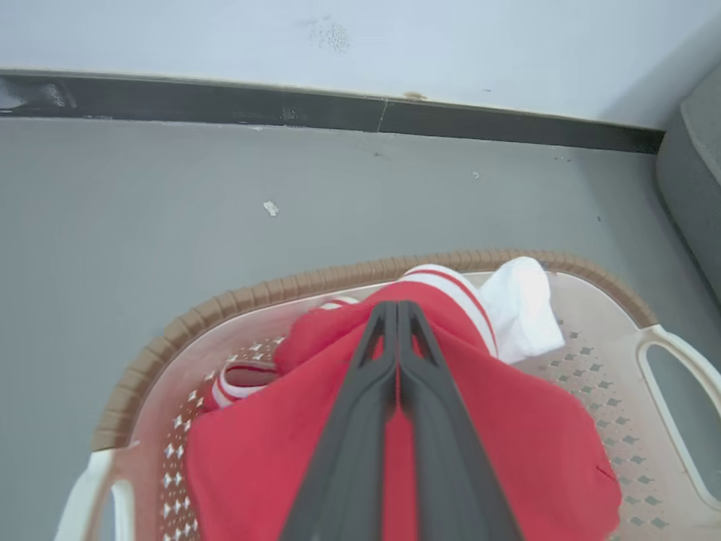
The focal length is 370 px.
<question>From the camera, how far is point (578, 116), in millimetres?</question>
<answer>Around 455mm.</answer>
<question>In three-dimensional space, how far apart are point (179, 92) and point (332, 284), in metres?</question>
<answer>Around 0.298m.</answer>
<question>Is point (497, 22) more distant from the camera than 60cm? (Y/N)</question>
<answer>N.</answer>
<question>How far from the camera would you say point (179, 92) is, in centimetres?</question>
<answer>Around 36.0cm.</answer>
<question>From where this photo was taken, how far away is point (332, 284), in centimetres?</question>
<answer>Around 17.8cm.</answer>
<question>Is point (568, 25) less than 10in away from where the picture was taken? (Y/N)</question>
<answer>N.</answer>
